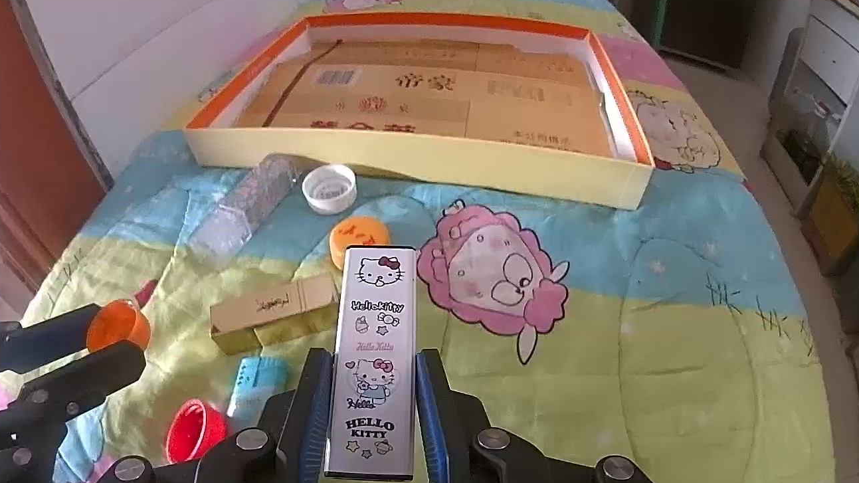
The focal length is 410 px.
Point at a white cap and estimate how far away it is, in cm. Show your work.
Pixel: (329, 189)
Endpoints: (305, 198), (355, 181)
Size in pixels = sqrt((355 - 305)^2 + (198 - 181)^2) = 53 px
Actual size: about 3.0 cm
Depth = focal length * actual size / size in pixels = 410 * 3.0 / 53 = 23.2 cm
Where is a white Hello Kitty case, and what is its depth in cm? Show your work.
Pixel: (375, 351)
Endpoints: (335, 361), (414, 364)
Size in pixels = sqrt((414 - 335)^2 + (364 - 361)^2) = 79 px
Actual size: about 2.4 cm
Depth = focal length * actual size / size in pixels = 410 * 2.4 / 79 = 12.5 cm
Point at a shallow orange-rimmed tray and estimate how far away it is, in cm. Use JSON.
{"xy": [418, 145], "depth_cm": 21.7}
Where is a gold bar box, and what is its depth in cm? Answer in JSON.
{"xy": [272, 308], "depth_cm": 17.4}
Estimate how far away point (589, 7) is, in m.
0.468
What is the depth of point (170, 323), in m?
0.190
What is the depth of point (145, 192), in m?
0.269
